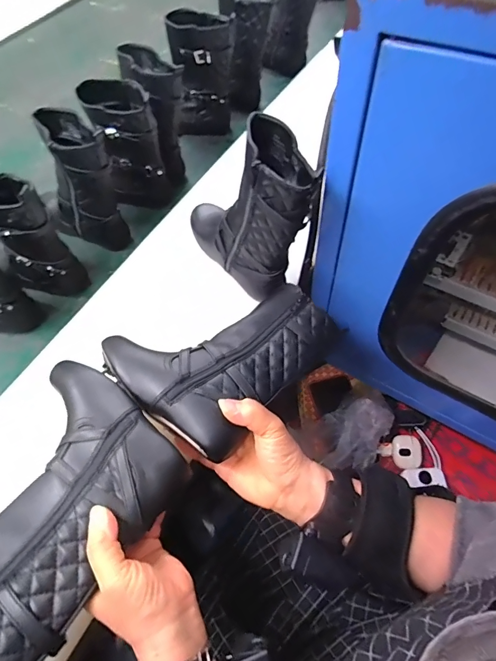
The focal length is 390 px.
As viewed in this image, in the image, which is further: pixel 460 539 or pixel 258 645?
pixel 460 539

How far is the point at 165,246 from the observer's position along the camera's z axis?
59.5 cm

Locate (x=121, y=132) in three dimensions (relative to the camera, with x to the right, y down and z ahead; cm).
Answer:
(-18.2, -28.6, 55.8)

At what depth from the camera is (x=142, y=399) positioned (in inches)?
14.89

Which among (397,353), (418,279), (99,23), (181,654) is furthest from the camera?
(99,23)

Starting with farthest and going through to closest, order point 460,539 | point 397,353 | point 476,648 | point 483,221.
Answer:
point 397,353
point 483,221
point 460,539
point 476,648

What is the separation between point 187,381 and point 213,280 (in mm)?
207

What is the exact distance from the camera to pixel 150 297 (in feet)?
1.800

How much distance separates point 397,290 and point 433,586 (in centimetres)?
28.8

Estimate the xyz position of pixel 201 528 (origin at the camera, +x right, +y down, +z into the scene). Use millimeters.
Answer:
(-68, 286, 561)

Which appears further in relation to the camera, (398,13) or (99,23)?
(99,23)

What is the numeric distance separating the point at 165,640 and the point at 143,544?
0.248 ft

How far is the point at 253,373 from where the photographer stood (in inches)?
15.51

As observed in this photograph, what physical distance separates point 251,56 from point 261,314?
0.643 m

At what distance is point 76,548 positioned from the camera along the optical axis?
0.300m

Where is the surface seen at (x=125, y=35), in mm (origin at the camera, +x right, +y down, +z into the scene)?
(-467, -1126, 1475)

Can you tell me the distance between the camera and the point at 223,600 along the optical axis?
48.5 cm

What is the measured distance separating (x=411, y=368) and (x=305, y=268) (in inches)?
8.02

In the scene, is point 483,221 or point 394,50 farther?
point 483,221

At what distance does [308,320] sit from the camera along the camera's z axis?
1.394 ft

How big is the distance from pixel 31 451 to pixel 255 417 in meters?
0.260

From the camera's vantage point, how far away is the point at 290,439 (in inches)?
14.46

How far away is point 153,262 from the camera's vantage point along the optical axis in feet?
1.911
